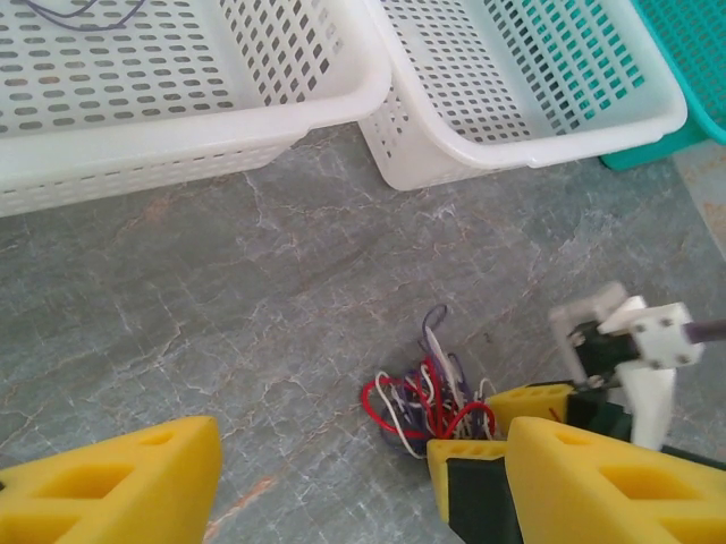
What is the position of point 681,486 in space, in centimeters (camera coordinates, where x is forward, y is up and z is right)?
(6.5, -3.1, 4.7)

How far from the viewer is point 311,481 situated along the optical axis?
24.4 cm

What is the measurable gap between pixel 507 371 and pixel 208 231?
22.6cm

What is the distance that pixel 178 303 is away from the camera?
0.249 metres

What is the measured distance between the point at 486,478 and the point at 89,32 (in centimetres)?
33.8

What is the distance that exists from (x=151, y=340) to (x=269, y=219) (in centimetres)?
10.2

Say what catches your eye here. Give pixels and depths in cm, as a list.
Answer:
- counter (227, 306): 25.8 cm

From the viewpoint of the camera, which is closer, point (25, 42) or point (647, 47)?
point (25, 42)

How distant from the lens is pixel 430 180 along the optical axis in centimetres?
30.5

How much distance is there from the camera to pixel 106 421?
0.711 ft

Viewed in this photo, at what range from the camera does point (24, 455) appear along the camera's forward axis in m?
0.200

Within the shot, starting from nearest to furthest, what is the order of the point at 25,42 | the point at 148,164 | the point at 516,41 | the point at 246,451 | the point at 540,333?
the point at 148,164
the point at 246,451
the point at 25,42
the point at 540,333
the point at 516,41

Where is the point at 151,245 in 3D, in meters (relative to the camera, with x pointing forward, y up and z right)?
(0.253, 0.016, -0.118)

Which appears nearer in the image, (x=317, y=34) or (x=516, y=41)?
(x=317, y=34)

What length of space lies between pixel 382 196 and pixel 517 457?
0.260 m

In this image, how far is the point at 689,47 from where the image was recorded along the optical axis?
533mm

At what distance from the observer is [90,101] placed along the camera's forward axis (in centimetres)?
26.1

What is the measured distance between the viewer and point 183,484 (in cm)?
7.6
